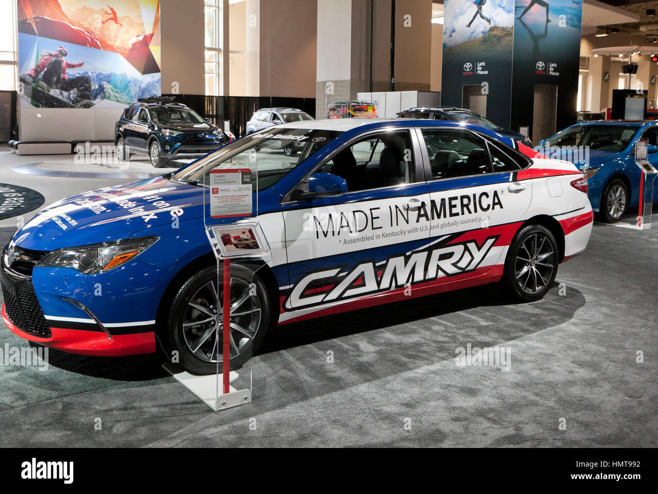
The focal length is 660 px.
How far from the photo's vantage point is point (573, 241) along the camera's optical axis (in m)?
6.01

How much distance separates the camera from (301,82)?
3491cm

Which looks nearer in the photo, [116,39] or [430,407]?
[430,407]

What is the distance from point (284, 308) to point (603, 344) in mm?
2423

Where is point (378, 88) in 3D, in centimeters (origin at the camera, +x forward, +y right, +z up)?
(2760, 207, 660)

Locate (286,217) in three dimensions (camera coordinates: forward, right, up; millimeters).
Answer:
(4302, -279, 193)

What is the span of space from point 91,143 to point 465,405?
24.5m

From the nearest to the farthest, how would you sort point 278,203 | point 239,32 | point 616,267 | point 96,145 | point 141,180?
point 278,203 < point 141,180 < point 616,267 < point 96,145 < point 239,32

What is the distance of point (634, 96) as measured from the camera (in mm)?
20646

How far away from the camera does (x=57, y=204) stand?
15.6ft

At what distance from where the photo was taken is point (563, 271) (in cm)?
721

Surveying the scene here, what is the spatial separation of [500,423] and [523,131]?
17.4 metres

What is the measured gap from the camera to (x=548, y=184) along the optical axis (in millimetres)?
5745

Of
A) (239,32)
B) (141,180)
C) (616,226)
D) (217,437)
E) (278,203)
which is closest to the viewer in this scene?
(217,437)

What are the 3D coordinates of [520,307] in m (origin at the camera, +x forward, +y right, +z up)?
(5.79, 1.68, -0.53)

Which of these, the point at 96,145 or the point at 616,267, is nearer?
the point at 616,267

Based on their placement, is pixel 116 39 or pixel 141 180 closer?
pixel 141 180

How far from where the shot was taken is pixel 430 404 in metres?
3.84

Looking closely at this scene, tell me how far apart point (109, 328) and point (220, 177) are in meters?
1.09

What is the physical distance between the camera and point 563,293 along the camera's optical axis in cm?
629

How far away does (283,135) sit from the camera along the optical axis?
5.23 m

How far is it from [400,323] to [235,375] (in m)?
1.67

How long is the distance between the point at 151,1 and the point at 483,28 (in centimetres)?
1512
